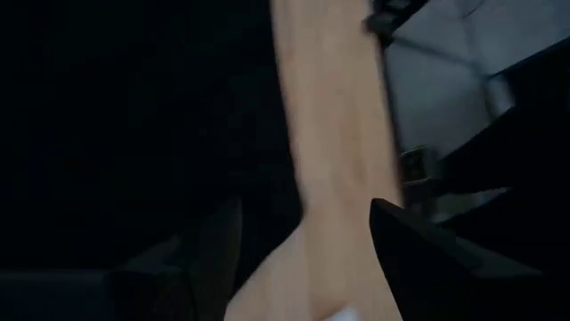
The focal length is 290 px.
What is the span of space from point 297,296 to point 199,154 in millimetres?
175

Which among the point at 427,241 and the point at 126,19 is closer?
the point at 427,241

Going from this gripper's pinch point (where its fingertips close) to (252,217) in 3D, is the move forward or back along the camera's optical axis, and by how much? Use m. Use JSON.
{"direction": "forward", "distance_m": 0.185}

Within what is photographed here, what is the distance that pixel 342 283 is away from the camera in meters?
0.318

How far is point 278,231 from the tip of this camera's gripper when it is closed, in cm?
20.1

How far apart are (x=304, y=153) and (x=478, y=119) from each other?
2115 millimetres

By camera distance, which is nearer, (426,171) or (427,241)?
(427,241)

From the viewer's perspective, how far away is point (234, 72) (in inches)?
13.26

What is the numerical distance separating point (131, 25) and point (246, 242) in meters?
0.255

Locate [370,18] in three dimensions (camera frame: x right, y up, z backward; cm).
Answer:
(13.4, 23.6, -46.6)

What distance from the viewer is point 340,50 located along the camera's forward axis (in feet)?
1.383

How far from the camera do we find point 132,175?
0.260 m

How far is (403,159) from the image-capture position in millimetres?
392

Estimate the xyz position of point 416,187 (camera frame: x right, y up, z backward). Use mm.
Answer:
(168, -32, -374)

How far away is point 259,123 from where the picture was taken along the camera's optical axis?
332 mm

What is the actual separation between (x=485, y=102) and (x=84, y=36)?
2461 mm

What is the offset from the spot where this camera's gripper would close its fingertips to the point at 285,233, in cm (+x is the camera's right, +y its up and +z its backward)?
(-1.2, -5.5, -19.6)

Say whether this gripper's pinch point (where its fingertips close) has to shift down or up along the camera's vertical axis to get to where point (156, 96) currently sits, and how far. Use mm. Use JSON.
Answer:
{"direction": "up", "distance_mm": 86}

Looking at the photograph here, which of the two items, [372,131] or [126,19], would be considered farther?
[372,131]

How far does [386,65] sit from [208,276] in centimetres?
46.1

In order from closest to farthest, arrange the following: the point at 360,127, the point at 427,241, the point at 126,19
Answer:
the point at 427,241 → the point at 126,19 → the point at 360,127

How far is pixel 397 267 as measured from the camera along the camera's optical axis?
0.283 ft

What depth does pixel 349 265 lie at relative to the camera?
328 millimetres

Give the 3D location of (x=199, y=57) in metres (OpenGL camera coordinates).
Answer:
(-0.099, 0.119, -0.324)

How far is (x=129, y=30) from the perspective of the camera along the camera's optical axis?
11.70 inches

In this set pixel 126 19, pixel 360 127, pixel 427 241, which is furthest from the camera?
pixel 360 127

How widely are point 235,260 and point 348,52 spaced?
15.82 inches
